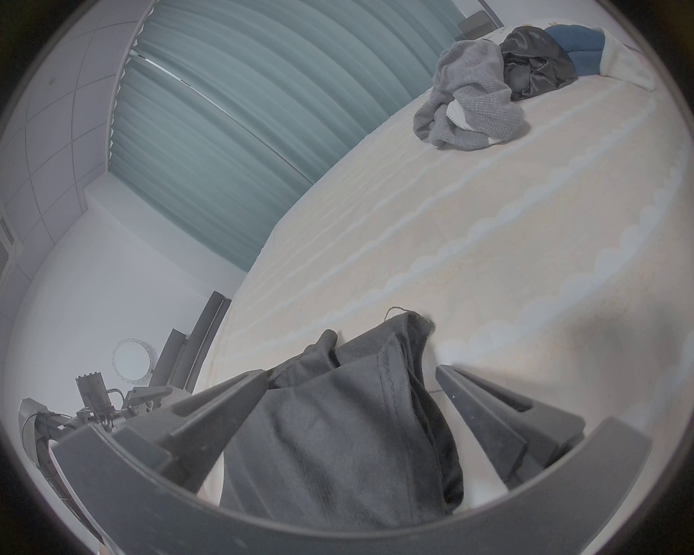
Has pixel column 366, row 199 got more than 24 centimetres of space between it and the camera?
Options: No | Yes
Yes
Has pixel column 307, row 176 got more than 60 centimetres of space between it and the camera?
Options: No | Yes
Yes
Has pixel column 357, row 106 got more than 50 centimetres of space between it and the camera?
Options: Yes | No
Yes
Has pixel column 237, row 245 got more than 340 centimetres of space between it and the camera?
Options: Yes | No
No
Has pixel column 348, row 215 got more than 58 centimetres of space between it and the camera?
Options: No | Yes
No
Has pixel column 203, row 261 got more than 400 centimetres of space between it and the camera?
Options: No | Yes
No
